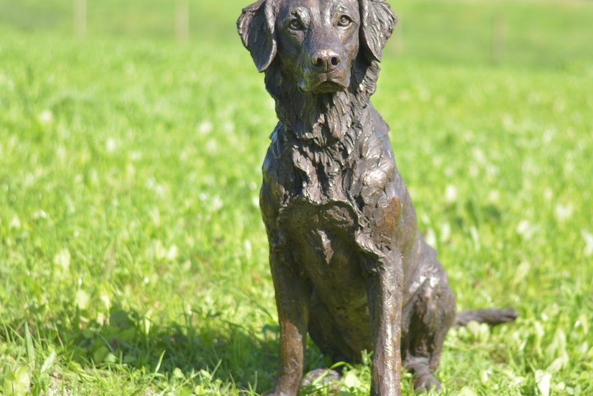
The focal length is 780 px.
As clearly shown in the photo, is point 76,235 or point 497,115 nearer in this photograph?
point 76,235

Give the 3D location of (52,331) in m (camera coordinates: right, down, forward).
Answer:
(-1.25, 0.68, 4.05)

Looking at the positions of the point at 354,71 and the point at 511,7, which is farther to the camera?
the point at 511,7

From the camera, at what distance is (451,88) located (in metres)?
13.5

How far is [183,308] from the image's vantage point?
4.39 meters

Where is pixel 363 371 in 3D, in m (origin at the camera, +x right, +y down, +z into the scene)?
(0.35, 0.90, 4.04)

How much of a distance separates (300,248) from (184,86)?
25.9 ft

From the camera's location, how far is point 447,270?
17.7 ft

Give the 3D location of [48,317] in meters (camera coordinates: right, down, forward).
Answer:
(-1.34, 0.65, 4.28)

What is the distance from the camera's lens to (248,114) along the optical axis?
30.7ft

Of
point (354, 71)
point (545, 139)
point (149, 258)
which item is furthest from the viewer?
point (545, 139)

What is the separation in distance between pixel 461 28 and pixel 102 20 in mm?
14792

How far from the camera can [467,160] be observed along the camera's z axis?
818 cm

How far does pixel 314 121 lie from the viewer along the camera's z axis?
10.4 ft

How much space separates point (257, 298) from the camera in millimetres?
4819

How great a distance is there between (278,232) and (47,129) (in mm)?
4686

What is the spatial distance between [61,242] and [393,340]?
8.40ft

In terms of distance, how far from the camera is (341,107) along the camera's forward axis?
3.18 meters

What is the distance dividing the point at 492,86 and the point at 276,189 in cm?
1182

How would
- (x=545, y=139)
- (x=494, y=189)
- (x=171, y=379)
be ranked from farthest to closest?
(x=545, y=139)
(x=494, y=189)
(x=171, y=379)

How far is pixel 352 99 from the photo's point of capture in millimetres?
3218

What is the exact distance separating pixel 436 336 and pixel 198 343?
1254 mm

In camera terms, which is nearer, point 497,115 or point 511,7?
point 497,115
